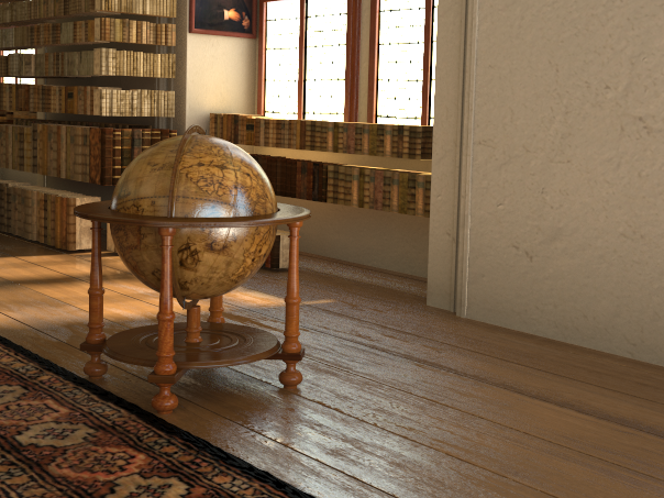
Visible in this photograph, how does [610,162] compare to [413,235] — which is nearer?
[610,162]

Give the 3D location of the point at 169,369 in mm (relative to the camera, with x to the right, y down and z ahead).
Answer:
(-805, 600, 4954)

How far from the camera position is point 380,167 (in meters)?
9.58

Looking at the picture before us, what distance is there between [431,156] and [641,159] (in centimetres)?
264

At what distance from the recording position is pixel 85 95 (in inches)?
409

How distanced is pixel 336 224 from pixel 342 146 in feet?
4.45

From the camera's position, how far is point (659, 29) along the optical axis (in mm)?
5942

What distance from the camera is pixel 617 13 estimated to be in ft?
20.2

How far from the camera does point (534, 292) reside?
6.89 metres

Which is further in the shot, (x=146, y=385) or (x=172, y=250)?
(x=146, y=385)

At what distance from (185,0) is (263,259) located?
5.96 metres

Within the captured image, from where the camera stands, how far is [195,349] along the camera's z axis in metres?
5.37

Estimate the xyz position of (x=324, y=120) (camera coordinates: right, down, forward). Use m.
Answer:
(-0.07, -1.35, 10.20)

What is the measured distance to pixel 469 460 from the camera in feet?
14.5

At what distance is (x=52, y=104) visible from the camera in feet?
36.3

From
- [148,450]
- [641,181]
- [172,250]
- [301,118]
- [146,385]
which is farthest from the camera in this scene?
[301,118]

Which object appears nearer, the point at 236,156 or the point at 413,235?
the point at 236,156

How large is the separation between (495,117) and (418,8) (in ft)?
7.73

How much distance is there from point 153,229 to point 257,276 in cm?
405

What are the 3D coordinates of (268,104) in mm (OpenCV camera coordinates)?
(-710, -1624, 10975)

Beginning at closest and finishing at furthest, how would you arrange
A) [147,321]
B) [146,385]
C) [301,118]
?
[146,385] → [147,321] → [301,118]

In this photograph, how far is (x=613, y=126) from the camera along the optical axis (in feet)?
20.5

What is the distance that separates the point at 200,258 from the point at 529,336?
2.79 m
